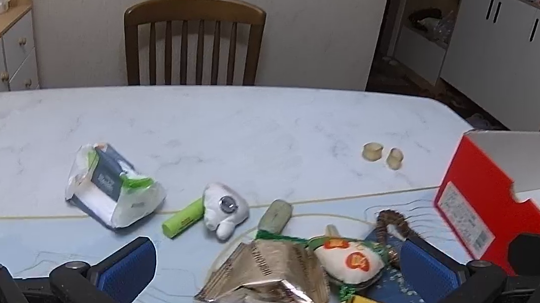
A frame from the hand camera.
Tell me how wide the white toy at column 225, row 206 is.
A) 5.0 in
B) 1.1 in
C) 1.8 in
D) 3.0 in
C) 1.8 in
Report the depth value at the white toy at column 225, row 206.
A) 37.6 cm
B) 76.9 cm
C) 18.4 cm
A) 37.6 cm
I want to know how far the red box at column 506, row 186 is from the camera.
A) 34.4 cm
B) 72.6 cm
A) 34.4 cm
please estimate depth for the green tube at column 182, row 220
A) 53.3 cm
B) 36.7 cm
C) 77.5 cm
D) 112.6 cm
B) 36.7 cm
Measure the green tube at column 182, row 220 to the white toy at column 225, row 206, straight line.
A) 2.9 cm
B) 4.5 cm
B) 4.5 cm
